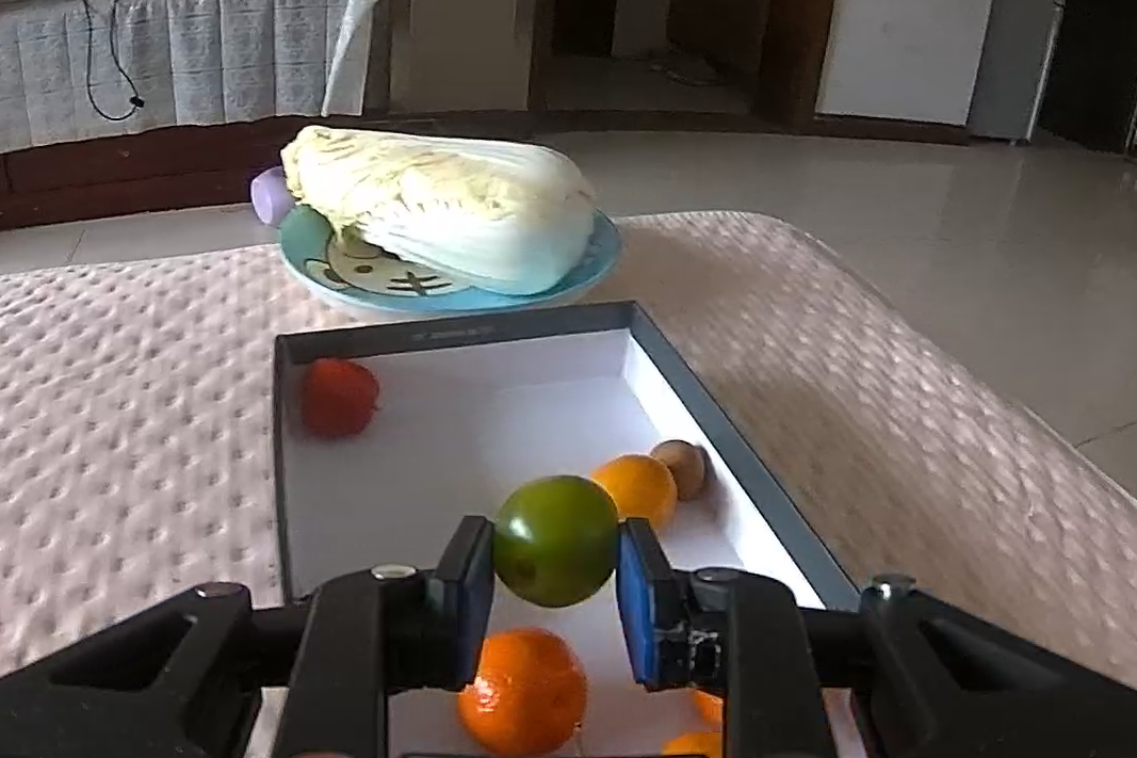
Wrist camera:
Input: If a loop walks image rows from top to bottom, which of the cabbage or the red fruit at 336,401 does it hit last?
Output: The red fruit.
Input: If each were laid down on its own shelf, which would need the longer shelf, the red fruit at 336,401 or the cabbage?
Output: The cabbage.
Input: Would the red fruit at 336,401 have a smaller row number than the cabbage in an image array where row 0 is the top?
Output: No.
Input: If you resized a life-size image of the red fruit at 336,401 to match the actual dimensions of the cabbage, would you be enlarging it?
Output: Yes.
